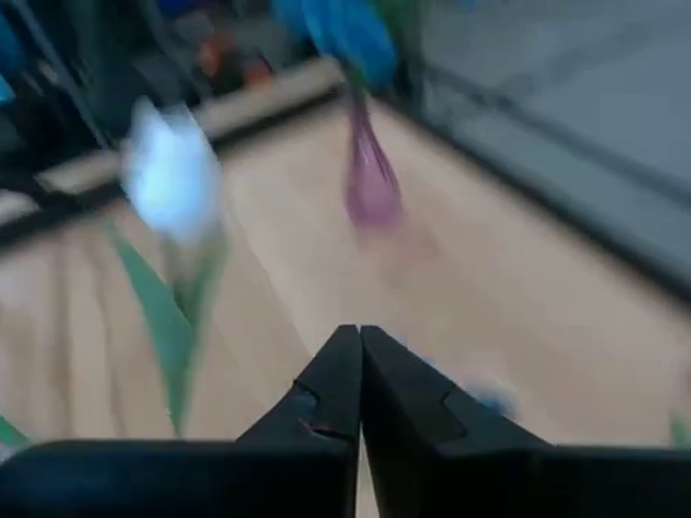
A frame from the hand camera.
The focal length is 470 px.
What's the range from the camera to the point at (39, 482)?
3.2 cm
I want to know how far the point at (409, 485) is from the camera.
6.7 cm
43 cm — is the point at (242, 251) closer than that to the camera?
no
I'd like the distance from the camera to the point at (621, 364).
39.8 cm
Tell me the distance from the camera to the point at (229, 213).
65.2 cm
